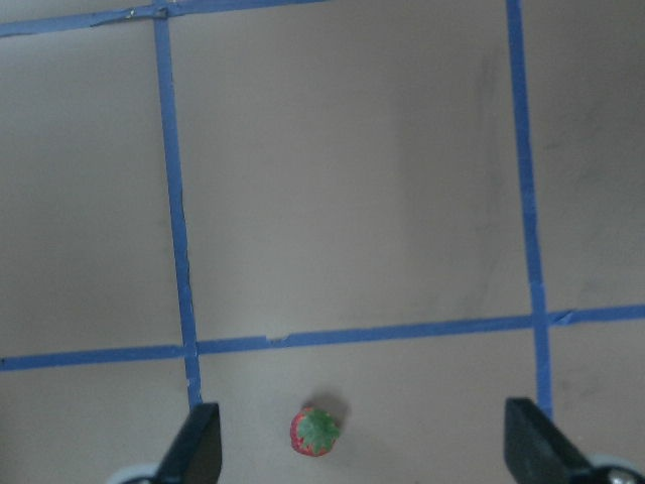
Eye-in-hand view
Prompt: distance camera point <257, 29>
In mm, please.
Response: 322

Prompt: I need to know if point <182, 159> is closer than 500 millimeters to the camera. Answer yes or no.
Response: Yes

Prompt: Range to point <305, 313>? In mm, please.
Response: 328

